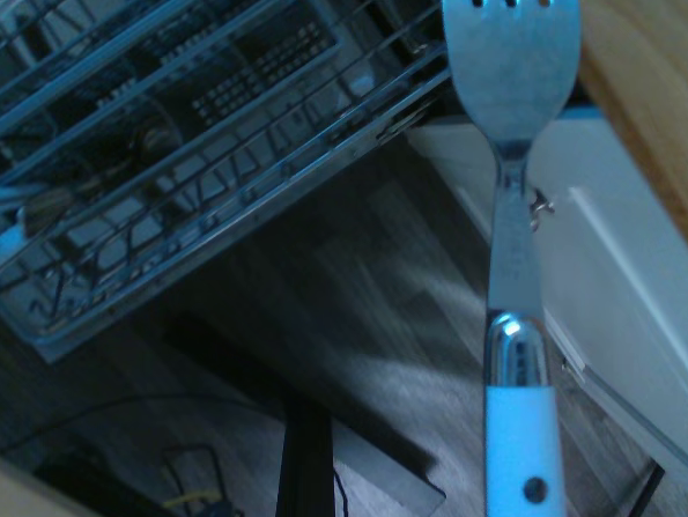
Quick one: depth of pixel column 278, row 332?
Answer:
Around 25.2 inches.
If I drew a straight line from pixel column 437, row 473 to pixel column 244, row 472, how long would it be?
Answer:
They're about 7.4 inches apart.
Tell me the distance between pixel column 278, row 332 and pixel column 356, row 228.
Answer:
It's about 4.8 inches.
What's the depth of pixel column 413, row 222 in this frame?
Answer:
It's about 24.6 inches away.
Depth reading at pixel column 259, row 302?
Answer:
The camera is 24.9 inches from pixel column 259, row 302.
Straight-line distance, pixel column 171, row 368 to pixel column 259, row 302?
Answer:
Around 3.8 inches, point to point.
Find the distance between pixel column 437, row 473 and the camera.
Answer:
Around 26.9 inches.
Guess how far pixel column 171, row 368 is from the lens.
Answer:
Around 24.4 inches.
